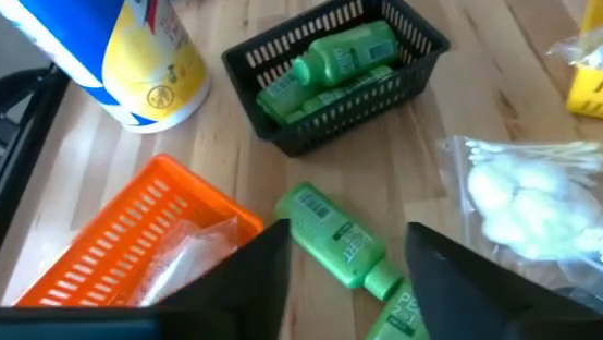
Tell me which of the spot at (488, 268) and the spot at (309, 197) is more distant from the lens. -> the spot at (309, 197)
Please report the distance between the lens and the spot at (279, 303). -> about 0.089 m
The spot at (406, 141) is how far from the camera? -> about 0.280 m
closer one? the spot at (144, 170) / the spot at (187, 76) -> the spot at (144, 170)
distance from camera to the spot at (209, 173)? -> about 0.315 m
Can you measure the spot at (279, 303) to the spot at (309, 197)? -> about 0.161 m
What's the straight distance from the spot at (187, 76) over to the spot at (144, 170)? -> about 0.115 m
